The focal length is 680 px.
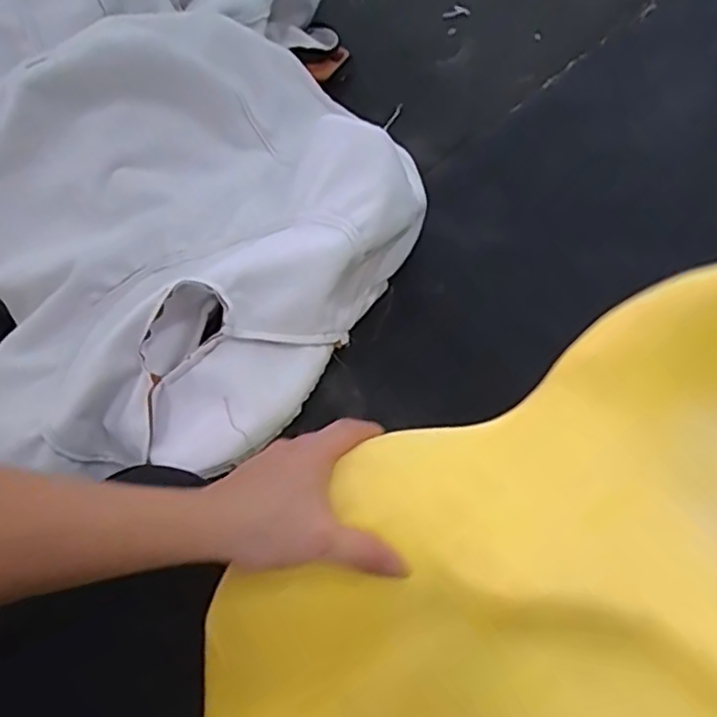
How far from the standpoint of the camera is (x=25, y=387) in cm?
74.4

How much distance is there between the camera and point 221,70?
2.834 ft

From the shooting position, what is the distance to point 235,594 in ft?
1.581

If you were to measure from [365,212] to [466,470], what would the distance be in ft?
0.997

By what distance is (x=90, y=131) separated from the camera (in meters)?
0.782

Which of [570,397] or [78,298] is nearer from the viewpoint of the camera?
[570,397]

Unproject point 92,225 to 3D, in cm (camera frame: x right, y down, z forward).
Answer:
(-31.4, -15.6, 80.2)

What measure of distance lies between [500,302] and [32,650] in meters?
0.593

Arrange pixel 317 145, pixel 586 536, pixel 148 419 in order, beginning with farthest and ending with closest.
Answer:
pixel 317 145 → pixel 148 419 → pixel 586 536

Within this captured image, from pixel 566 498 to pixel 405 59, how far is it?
769 millimetres

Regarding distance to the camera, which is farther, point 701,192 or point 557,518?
point 701,192

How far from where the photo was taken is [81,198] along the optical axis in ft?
2.604

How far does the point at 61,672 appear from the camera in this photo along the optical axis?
42.7 cm

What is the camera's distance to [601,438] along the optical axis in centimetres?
51.7

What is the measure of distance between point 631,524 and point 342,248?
0.353m

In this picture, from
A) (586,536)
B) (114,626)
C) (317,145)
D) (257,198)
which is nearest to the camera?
(114,626)

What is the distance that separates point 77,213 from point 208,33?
0.272m

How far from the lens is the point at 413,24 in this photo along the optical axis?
3.536 ft

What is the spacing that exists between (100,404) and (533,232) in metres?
0.544

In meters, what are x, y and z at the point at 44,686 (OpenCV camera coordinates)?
(-0.202, 0.212, 0.423)

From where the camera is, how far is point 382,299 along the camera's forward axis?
76.5 centimetres

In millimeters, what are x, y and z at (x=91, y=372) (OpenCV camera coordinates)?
(-281, 15, 708)

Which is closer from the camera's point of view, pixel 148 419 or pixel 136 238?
pixel 148 419
